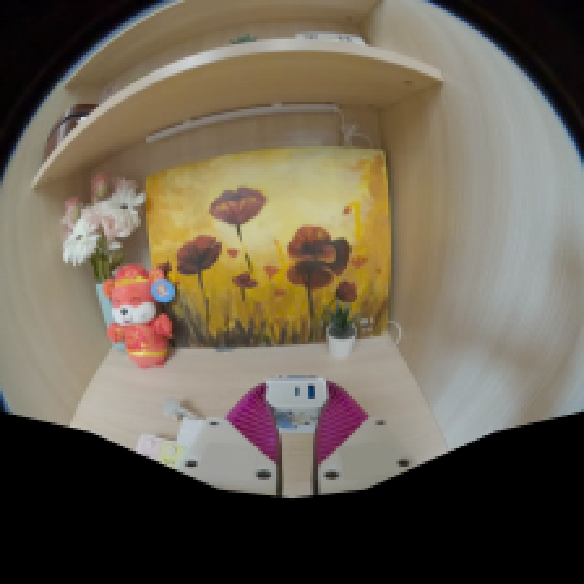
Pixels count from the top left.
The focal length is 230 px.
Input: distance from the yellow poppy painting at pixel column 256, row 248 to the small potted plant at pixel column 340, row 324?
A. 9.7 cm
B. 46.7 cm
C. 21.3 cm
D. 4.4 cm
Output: C. 21.3 cm
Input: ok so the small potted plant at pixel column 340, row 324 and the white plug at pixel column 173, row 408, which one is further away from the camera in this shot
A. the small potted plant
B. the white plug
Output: A. the small potted plant
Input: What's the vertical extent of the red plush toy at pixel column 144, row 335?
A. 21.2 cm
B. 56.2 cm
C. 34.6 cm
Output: A. 21.2 cm
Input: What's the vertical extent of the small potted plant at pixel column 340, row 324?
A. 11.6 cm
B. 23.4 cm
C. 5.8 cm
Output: A. 11.6 cm
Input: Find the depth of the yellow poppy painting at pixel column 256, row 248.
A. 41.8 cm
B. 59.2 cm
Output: A. 41.8 cm
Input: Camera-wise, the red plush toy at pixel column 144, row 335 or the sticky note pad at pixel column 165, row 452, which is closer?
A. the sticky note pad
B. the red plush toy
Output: A. the sticky note pad
